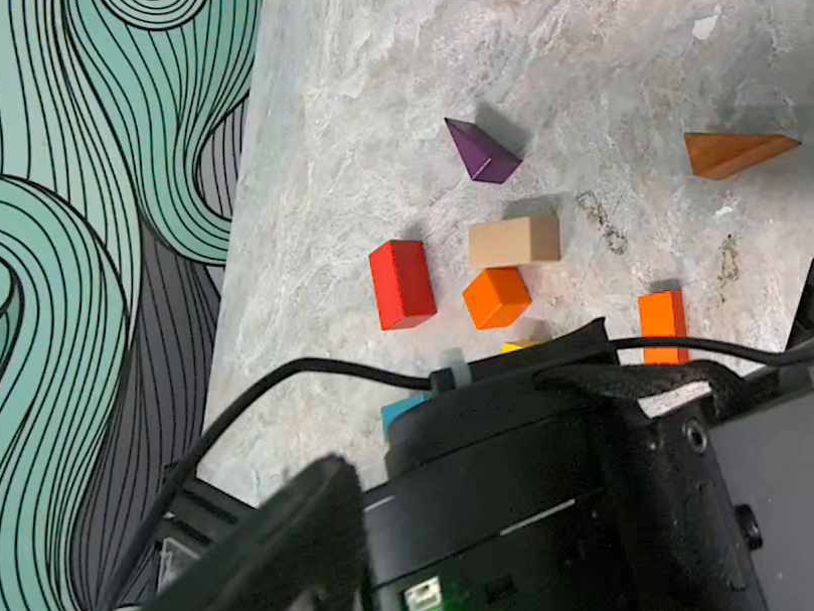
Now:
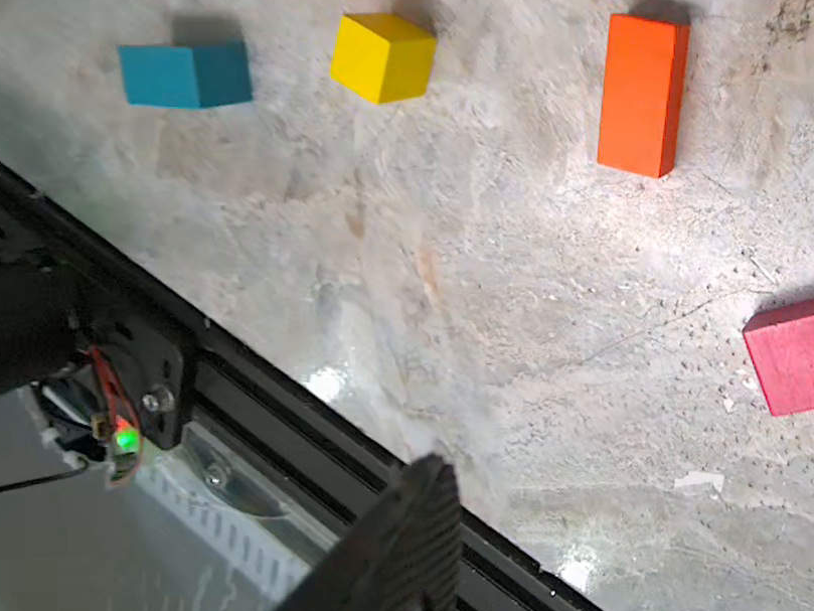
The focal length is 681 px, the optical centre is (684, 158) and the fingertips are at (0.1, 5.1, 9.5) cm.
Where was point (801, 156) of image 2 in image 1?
[754, 343]
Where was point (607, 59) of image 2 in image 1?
[642, 324]
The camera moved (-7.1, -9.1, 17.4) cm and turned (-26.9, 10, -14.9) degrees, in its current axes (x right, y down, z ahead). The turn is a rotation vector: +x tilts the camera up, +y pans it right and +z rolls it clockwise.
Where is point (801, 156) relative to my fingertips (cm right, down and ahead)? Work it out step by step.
In image 1: (754, 343)
Lens distortion: small
With the camera's turn undone = (754, 343) rotated by (26.9, -10, 14.9) degrees = (626, 16)
Parallax in x = 626 − 801 = -175 px
Pixels from centre = 626 − 684 = -58 px
Depth = (focal length × move right − pixels from centre × move ahead) / parallax = (681 × (-7.1) − (-58) × 17.4) / (-175) = (-4835.1 − (-1009.2)) / (-175) = -3825.9 / (-175) = 21.9 cm
Right of the camera = (x − centre x) × depth / focal length = (801 − 684) × 21.9 / 681 = 3.8 cm
Down from the camera = (y − centre y) × depth / focal length = (156 − 158) × 21.9 / 681 = -0.1 cm
From the fingertips = (right, down, depth) − fingertips = (3.8, -0.1, 21.9) − (0.1, 5.1, 9.5) = (3.7, -5.2, 12.4) cm
Between the fingers? no
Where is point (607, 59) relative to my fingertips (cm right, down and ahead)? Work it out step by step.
In image 1: (642, 324)
Lens distortion: small, but non-square pixels can throw off triangulation
Depth by eye ≈ 23.6 cm
Right of the camera ≈ -2.7 cm
Down from the camera ≈ -3.2 cm
From the fingertips = (right, down, depth) − fingertips = (-2.7, -3.2, 23.6) − (0.1, 5.1, 9.5) = (-2.8, -8.3, 14.1) cm
Between the fingers? no
